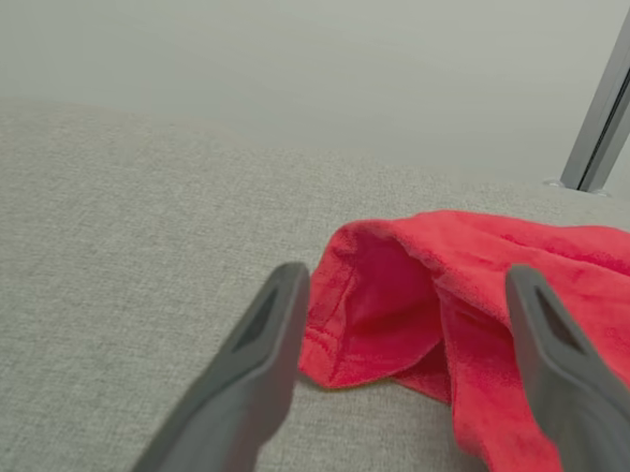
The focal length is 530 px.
Q1. I'd like the distance from the camera to the surface at <31, 395>. (in m) Digits only.
A1. 0.201

Q2. At what distance from the camera does the surface at <181, 363> appear? (in m) Digits only.
A2. 0.212

Q3. Is it the surface at <504, 467> or the surface at <573, 18> that's farther from the camera?
A3. surface at <573, 18>

Q4. How far is the surface at <289, 44> from me, looking through this camera? (in m) Digits only.
A4. 0.661

Q5. Depth of the surface at <336, 369> from the viewer? (in m) Digits only.
A5. 0.203

Q6. So how far away from us is the surface at <37, 402> in this picture? (in m) Digits only.
A6. 0.198

Q7. how far away is the surface at <504, 467> from the surface at <31, 395>
(in m) Digits only.
A7. 0.162

